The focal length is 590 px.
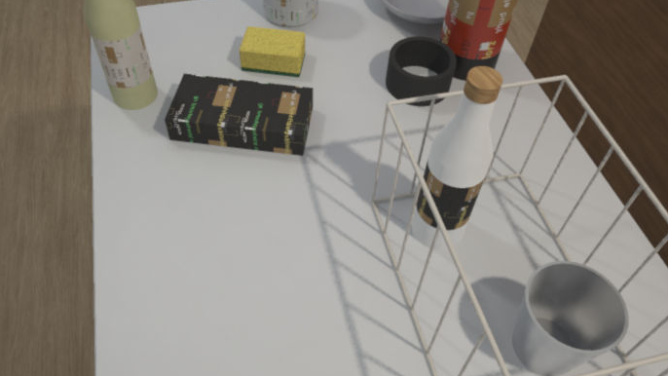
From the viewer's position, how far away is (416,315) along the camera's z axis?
618 mm

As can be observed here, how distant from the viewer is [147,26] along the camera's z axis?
0.889 meters

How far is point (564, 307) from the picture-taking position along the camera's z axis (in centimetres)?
59.7

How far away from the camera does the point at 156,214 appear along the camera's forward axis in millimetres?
680

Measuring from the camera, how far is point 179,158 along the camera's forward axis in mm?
733

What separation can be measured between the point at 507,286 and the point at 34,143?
5.489ft

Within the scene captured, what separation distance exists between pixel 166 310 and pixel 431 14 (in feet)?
2.011

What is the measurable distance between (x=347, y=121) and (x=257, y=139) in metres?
0.129

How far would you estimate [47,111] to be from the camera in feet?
6.338

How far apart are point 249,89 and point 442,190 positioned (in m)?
0.306

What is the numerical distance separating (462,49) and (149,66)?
420 mm

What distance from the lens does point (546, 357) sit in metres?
0.541

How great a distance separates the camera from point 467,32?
782 mm

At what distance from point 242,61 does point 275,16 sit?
0.372 feet

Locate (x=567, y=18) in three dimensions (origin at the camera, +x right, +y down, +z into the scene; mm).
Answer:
(441, -322, 1110)

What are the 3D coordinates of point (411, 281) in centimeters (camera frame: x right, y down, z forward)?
(8.4, 10.1, 64.2)

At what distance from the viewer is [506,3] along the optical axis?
74.5cm

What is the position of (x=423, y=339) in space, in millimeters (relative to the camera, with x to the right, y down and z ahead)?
(89, 152, 596)
